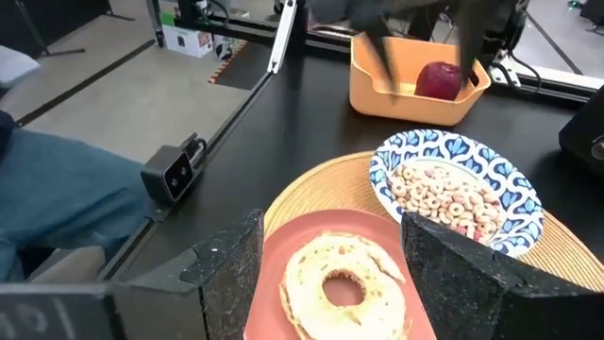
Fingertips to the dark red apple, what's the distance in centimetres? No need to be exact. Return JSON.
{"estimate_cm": 42}

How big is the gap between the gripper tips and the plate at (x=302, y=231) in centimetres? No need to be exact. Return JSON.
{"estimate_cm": 20}

